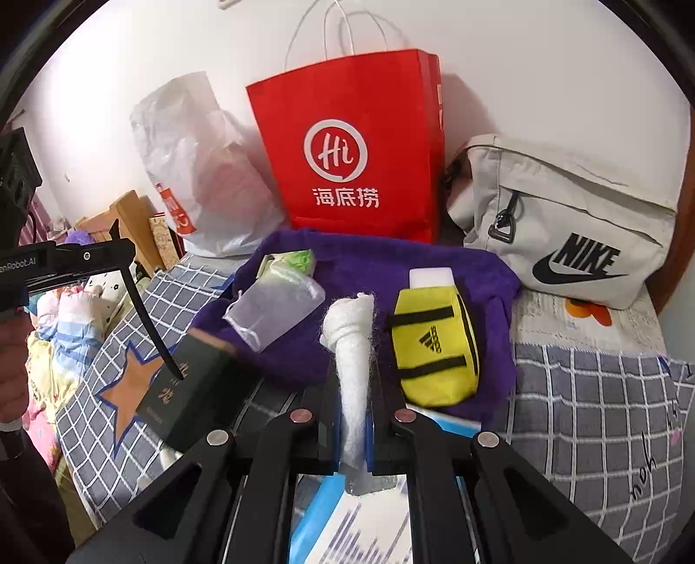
Estimate how far from the lens the surface at (385, 113) is.
Answer: The camera is 23.7 cm from the surface at (385, 113).
Could you work out the distance between the surface at (340, 76) and the surface at (491, 298)?
Answer: Estimated: 29.4 cm.
Estimate the camera's range to the surface at (348, 273).
Answer: It's 35.9 cm away.
Depth of the surface at (424, 377) from the viewer?
Answer: It's about 21.2 cm away.
